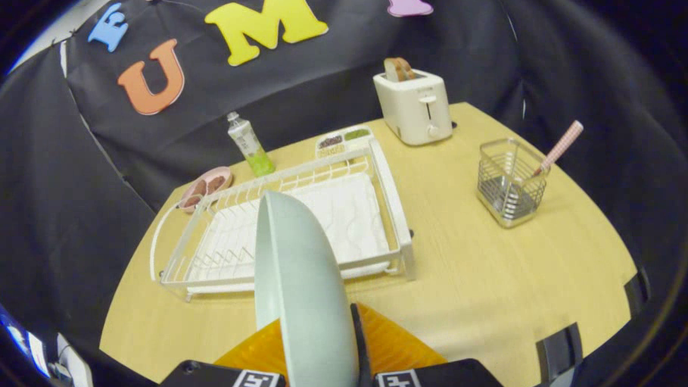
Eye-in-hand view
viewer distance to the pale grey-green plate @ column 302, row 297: 9 cm.
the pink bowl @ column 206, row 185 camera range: 71 cm.
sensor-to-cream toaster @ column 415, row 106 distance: 47 cm.
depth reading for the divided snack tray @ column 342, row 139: 69 cm.
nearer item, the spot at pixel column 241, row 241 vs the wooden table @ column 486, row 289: The wooden table @ column 486, row 289.
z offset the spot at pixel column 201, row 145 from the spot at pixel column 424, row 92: 35 cm.
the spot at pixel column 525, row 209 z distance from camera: 28 cm.
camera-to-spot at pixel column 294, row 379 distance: 6 cm.
